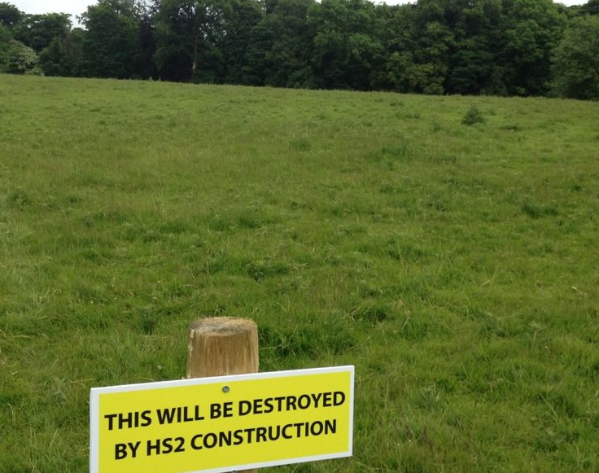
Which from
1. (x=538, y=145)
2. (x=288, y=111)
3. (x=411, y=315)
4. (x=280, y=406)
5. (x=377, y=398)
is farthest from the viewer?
(x=288, y=111)

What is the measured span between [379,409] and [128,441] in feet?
10.2

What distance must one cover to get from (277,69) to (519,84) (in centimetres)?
2648

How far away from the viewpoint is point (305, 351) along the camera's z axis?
6.08 m

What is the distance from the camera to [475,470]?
13.8ft

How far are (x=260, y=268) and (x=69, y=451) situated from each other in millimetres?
4012

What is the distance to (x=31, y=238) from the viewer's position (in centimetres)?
914

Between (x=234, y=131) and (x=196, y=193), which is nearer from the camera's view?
(x=196, y=193)

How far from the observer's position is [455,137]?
725 inches

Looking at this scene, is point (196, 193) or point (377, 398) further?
point (196, 193)

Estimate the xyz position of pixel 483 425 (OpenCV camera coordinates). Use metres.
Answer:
(1.32, 1.36, 4.76)

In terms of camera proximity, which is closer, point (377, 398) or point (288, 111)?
point (377, 398)

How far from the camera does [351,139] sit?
1769 cm

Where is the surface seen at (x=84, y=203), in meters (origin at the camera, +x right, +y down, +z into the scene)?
(-3.69, -0.56, 11.15)

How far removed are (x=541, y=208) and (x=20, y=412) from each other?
893 cm

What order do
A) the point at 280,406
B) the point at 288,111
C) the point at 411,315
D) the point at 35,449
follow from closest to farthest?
the point at 280,406
the point at 35,449
the point at 411,315
the point at 288,111

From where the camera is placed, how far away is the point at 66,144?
17401 mm

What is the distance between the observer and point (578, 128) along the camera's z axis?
1938 centimetres

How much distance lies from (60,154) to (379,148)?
7795 mm

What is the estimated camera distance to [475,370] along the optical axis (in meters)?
5.63

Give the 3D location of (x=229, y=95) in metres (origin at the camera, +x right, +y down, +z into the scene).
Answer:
(-3.35, -6.69, 31.05)

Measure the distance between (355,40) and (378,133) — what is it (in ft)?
172

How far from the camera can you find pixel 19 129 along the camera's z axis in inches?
784
